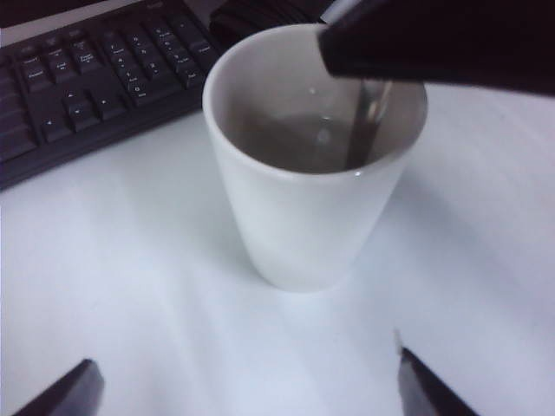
Which object lies further away from the lens, the surface at (21, 151) or the spoon at (365, 120)? -> The surface at (21, 151) is the farther one.
Need the camera-distance difference: the surface at (536, 394) minus the surface at (297, 238). Answer in millimetres. -> Approximately 44 millimeters.
Depth comparison between the surface at (505, 82) and the surface at (473, 244): which is farther? -> Probably the surface at (473, 244).
Please tell me whether the surface at (388, 27) or the surface at (475, 289) is farther from the camera. -> The surface at (475, 289) is farther.
Checking: how far is the spoon at (365, 120) from the surface at (475, 289)? Answer in millimetres. -> About 129 millimeters apart.
Give an estimate of the distance between the surface at (388, 27) and the surface at (297, 238). Answer in millimetres. -> approx 86 millimeters
